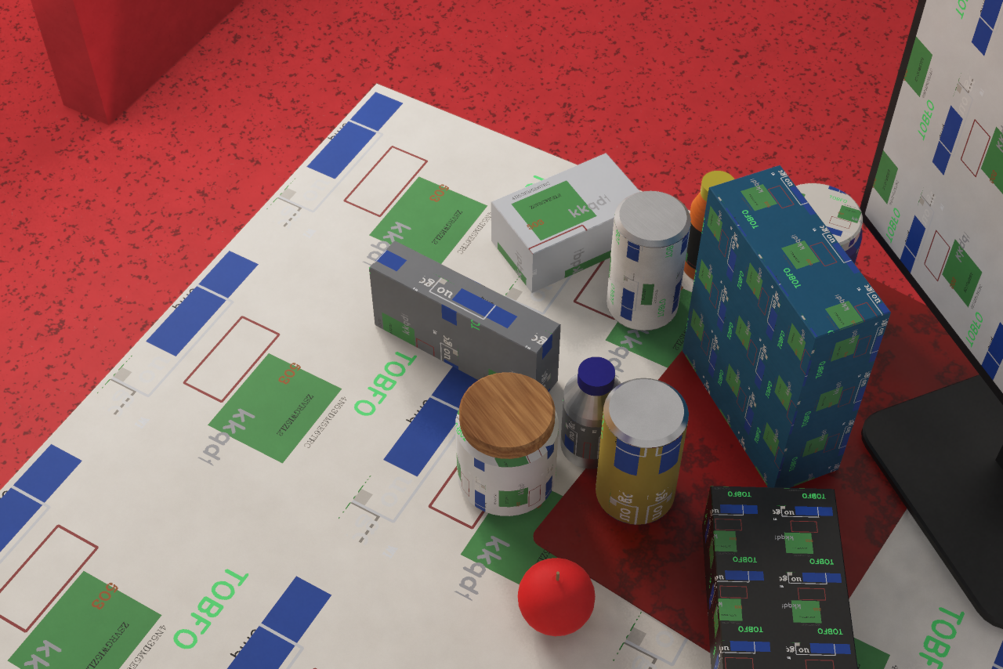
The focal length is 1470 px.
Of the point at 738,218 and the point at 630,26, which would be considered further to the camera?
the point at 630,26

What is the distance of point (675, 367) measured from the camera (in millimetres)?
1311

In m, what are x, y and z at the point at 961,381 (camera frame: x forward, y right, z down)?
(1.290, 0.404, 0.042)

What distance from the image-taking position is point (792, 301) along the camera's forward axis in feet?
3.552

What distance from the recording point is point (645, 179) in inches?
98.75

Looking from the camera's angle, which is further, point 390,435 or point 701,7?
point 701,7

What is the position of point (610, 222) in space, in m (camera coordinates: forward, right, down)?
(1.352, 0.101, -0.103)

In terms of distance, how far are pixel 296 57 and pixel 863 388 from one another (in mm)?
1772

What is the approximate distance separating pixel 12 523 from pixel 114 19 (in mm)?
1463

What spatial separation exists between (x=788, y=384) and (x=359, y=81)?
5.505 ft

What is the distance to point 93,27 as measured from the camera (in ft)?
8.000

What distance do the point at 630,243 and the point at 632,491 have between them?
0.220 metres

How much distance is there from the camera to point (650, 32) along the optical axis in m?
2.745

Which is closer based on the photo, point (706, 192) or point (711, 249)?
point (711, 249)

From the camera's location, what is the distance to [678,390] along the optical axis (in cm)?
129.5

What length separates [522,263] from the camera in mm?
1356

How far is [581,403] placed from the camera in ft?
3.890

